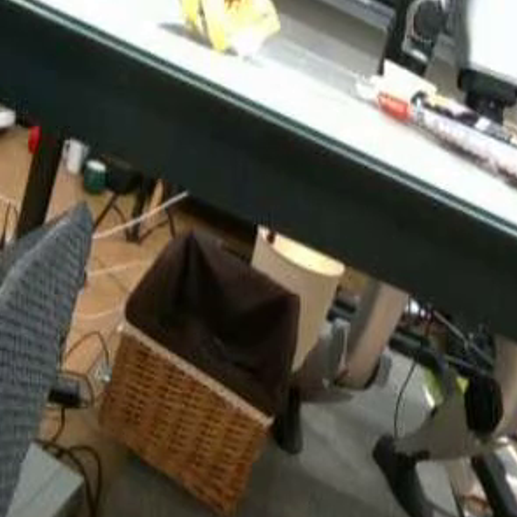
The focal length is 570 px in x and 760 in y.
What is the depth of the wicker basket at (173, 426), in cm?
99.9
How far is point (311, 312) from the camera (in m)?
1.433
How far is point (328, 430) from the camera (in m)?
1.418
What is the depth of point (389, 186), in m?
0.279
